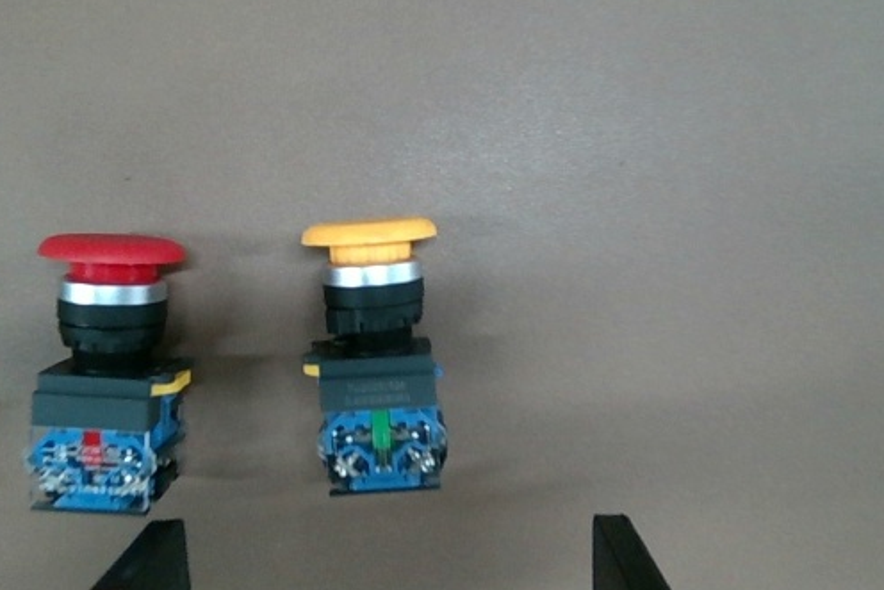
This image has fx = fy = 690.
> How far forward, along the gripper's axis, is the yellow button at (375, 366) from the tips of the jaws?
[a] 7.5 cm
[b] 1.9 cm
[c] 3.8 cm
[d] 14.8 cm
[c]
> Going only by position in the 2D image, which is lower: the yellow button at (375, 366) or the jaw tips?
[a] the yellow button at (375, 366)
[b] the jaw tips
[b]
